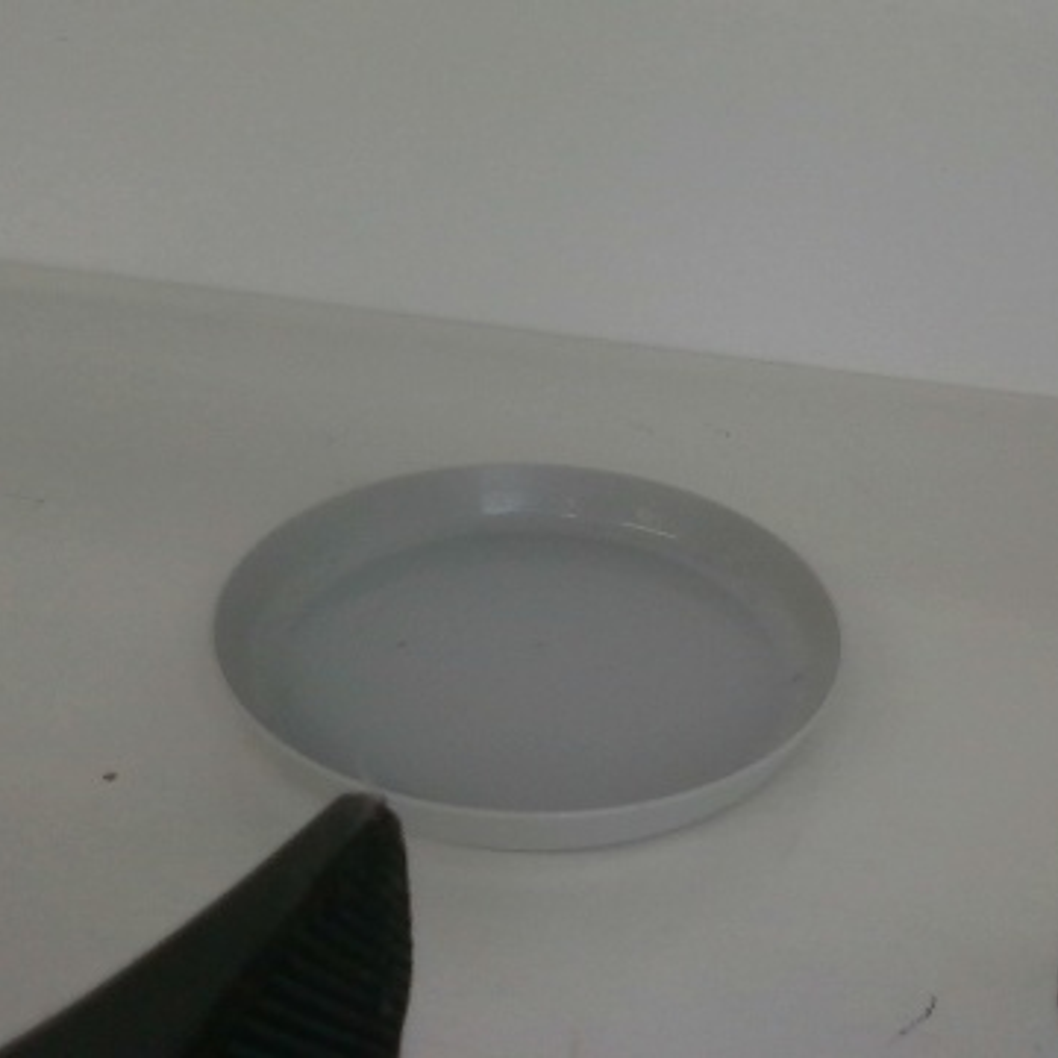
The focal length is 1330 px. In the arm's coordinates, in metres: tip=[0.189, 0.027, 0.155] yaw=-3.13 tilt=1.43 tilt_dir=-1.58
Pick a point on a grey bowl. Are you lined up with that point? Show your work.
Grey bowl: pixel (524, 648)
Spot straight below the gripper: below the picture
Error right in the picture ≈ -0.041 m
Error up in the picture ≈ 0.257 m
Picture right, in the arm's axes = (cos(yaw), sin(yaw)) = (cos(-3.13), sin(-3.13)) = (-1.000, -0.012)
Picture up, in the arm's axes = (-sin(yaw), cos(yaw)) = (0.012, -1.000)
Move = error right × picture right + error up × picture up = -0.041 × (-1.000, -0.012) + 0.257 × (0.012, -1.000) = (0.044, -0.257) m
Goal = tip + move = (0.189, 0.027) + (0.044, -0.257) = (0.233, -0.230) m
Distance to move = √(0.044² + (-0.257)²) = 0.261 m
Lined up (within 0.02 m)? 0.261 ≥ 0.02, so no
